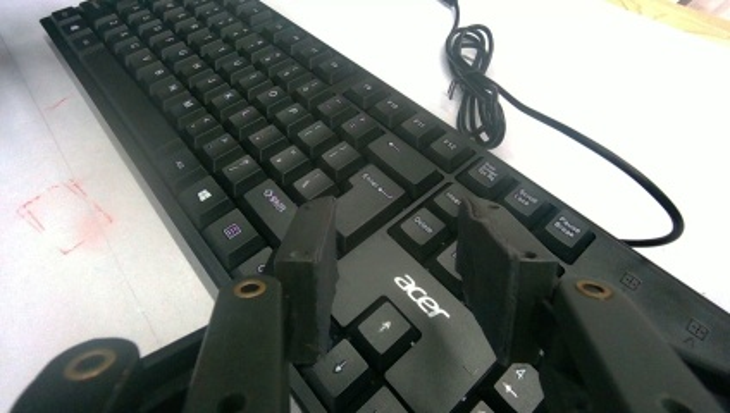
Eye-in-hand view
How far away does the spot at 367,262 sit from the point where this was shot?
[1] 227 millimeters [2] 142 millimeters [3] 89 millimeters
[2]
Is the spot at 30,36 less than 100 millimeters out from the lens?
[1] Yes [2] No
[2]
How far is the spot at 687,135 from me, looking through this camera?
[1] 117 millimeters [2] 215 millimeters
[2]
